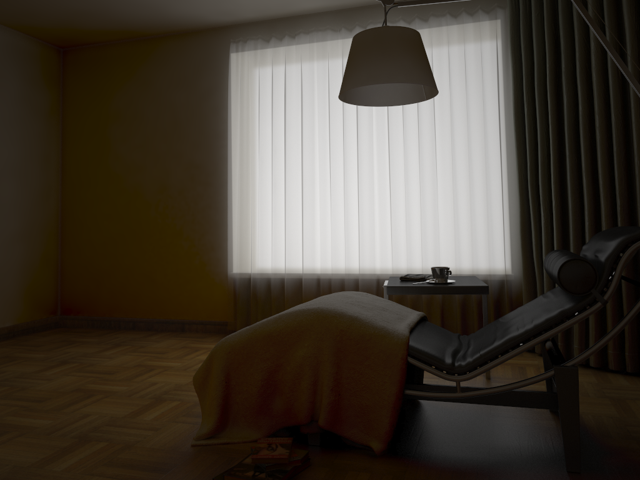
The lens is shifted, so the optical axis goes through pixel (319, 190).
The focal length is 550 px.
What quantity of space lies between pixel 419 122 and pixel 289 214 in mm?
1160

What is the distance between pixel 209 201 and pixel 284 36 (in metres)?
1.43

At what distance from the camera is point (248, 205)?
4.27 meters

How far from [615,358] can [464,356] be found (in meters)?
1.40

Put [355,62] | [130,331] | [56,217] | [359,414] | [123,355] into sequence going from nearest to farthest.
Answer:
[359,414] < [355,62] < [123,355] < [130,331] < [56,217]

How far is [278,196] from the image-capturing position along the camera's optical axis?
13.7 feet

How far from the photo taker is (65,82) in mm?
4956

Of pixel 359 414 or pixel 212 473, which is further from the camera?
pixel 359 414

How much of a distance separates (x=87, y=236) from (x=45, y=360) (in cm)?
143

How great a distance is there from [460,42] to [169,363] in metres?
2.88

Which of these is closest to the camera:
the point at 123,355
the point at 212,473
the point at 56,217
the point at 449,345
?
the point at 212,473

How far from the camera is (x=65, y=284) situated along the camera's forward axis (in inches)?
190

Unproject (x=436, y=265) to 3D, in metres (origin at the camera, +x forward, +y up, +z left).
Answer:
(3.78, -0.51, -0.80)

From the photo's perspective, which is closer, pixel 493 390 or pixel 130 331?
pixel 493 390

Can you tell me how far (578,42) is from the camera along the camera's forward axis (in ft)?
10.4

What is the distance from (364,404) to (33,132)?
12.8ft

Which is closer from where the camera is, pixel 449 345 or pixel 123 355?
pixel 449 345

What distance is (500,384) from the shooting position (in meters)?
2.83

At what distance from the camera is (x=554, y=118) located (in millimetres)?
3305

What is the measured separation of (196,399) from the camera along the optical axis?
2686 mm

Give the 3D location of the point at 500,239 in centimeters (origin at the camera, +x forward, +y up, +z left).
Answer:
(371, -33, -121)

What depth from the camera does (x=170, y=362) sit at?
3.45m

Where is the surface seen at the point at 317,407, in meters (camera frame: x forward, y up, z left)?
(2.07, -0.81, 0.01)
